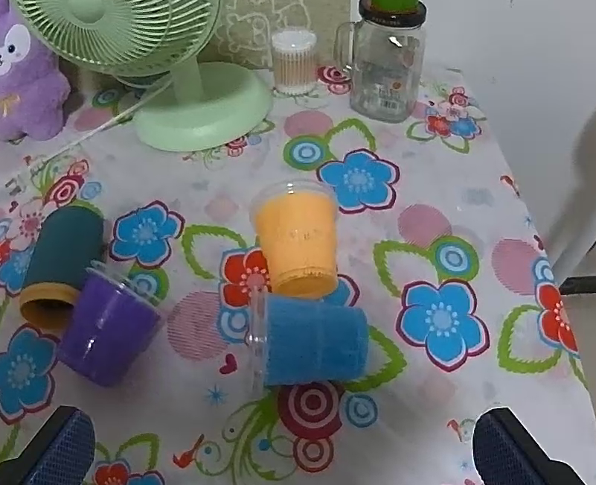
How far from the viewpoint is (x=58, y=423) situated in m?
0.092

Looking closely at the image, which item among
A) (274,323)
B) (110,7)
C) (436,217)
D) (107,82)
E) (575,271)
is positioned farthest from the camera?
(575,271)

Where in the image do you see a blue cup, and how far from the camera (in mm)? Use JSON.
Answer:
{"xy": [312, 342], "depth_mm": 304}

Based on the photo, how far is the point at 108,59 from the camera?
386mm

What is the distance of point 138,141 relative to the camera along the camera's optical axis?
535mm

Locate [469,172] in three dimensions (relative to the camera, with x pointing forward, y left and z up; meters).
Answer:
(0.484, -0.191, 0.080)

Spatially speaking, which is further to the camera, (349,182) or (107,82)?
(107,82)

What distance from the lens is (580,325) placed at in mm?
1166

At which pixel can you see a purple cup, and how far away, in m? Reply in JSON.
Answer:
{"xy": [106, 327], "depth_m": 0.320}

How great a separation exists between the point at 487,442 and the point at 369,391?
24.9cm

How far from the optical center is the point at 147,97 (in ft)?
1.814

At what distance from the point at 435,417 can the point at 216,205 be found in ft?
0.954

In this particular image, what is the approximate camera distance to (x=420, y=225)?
43.8cm

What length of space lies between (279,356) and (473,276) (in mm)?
208

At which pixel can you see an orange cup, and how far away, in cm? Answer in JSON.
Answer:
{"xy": [297, 241], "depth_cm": 36.0}

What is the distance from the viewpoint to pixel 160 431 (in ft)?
1.056

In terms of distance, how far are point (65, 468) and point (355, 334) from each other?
0.803 ft

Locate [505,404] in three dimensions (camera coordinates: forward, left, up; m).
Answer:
(0.325, -0.168, -0.126)

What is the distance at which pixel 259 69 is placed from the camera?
617mm
